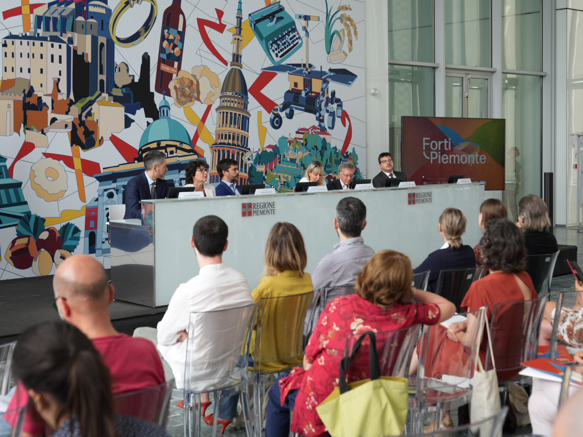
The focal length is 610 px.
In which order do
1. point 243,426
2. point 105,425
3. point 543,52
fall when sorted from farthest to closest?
point 543,52, point 243,426, point 105,425

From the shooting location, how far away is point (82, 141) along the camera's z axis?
6.99m

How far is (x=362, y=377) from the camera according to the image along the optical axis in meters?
2.06

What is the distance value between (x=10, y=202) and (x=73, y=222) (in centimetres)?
74

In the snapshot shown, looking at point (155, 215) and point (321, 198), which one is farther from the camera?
point (321, 198)

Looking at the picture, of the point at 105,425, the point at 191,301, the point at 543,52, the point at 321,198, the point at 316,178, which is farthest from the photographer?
the point at 543,52

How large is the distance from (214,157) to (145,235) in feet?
10.9

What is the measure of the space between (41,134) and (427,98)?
22.9 feet

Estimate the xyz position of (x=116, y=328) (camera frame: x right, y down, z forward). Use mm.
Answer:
(-1349, 849, 4677)

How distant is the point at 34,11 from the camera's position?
6.58 meters

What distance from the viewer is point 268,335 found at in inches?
111

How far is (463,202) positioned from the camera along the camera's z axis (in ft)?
25.1

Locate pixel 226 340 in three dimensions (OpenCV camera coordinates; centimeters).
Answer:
(-28, 52, 259)

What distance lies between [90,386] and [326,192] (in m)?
5.26

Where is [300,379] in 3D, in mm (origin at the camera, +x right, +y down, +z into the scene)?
(36, 635, 2389)

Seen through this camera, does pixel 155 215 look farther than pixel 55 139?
No

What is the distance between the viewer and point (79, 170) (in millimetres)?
6990

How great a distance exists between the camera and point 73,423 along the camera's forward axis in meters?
1.18

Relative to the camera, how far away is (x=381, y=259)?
6.95ft

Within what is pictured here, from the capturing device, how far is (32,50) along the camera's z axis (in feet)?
21.6

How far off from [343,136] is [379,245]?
330 cm

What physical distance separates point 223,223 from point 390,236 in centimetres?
424

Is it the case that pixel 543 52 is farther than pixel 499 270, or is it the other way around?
pixel 543 52
